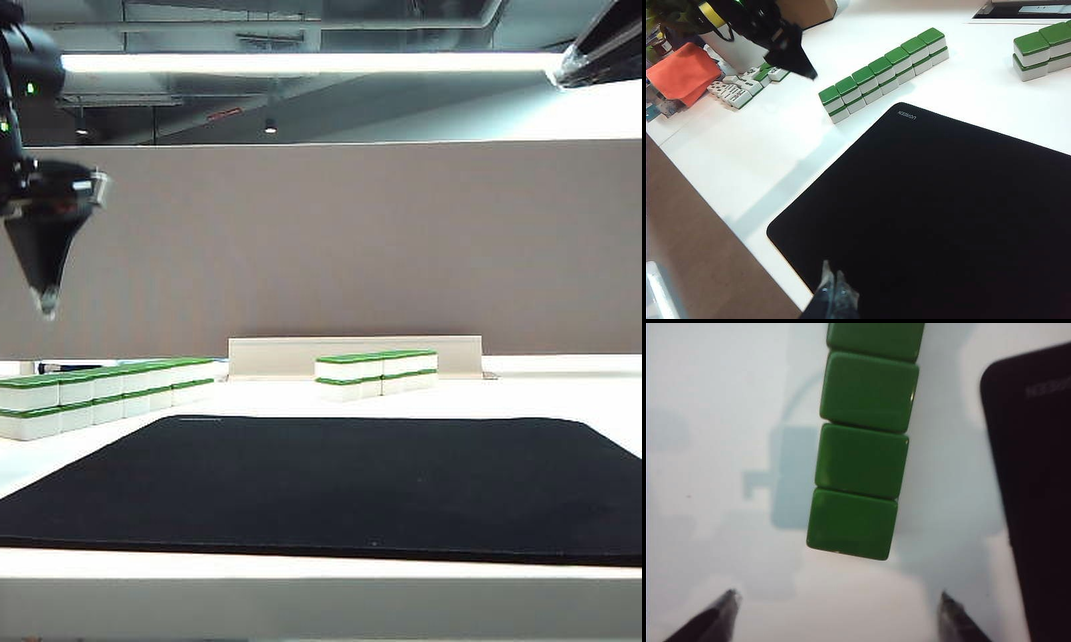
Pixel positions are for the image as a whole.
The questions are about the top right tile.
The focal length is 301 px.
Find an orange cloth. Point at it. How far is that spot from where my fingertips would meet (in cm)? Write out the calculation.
Where the fingertips would meet: at (834, 275), depth ~ 9.6 cm
Orange cloth: at (683, 69), depth ~ 79.5 cm
Forward = object depth - fingertip depth = 79.5 - 9.6 = 69.9 cm
Right of the fingertips ~ -46.2 cm
Down from the fingertips ~ -26.9 cm
Distance = sqrt(forward**2 + right**2 + down**2) = sqrt(69.9**2 + (-46.2)**2 + (-26.9)**2) = 88.0 cm
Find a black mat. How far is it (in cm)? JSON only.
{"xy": [932, 213], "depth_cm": 33.8}
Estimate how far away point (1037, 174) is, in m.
0.322
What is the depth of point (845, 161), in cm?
44.8
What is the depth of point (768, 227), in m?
0.418
